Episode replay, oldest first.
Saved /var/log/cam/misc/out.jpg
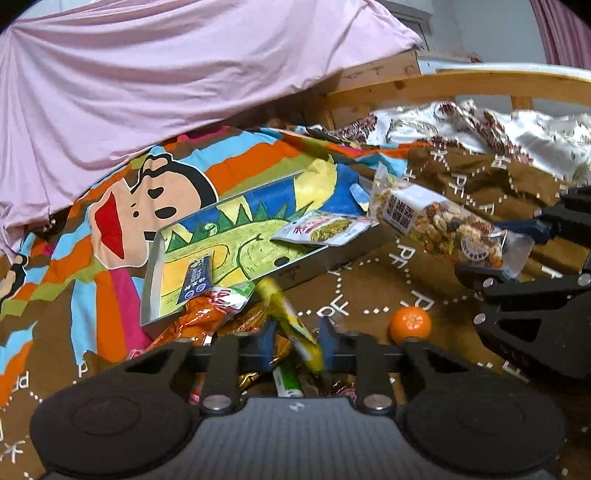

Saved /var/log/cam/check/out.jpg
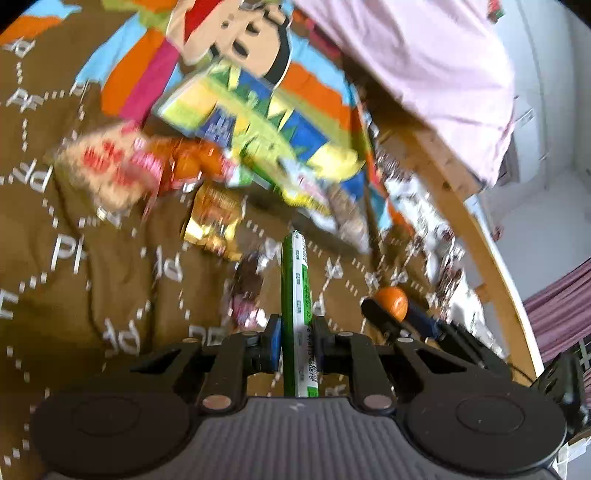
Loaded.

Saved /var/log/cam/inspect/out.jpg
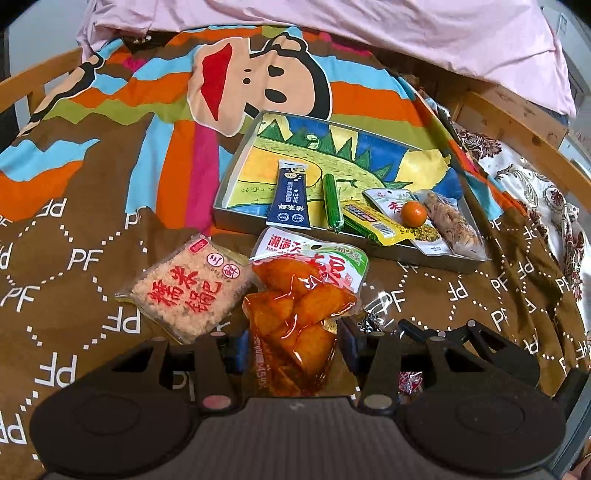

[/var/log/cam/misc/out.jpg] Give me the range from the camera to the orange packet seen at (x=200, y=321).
Approximately 0.227 m
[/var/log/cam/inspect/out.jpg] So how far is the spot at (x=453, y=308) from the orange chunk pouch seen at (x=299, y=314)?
Approximately 0.227 m
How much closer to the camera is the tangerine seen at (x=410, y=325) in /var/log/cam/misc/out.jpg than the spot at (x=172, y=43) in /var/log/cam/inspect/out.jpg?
0.250 m
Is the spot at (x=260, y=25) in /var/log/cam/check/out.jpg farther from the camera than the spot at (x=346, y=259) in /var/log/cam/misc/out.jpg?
Yes
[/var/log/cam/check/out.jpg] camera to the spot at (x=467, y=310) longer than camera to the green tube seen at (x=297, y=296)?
Yes
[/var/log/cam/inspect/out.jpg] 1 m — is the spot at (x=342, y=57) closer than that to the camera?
Yes
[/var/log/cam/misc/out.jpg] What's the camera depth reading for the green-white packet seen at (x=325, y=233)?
Approximately 0.312 m
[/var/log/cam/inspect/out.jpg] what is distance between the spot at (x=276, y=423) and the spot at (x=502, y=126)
Approximately 0.809 m
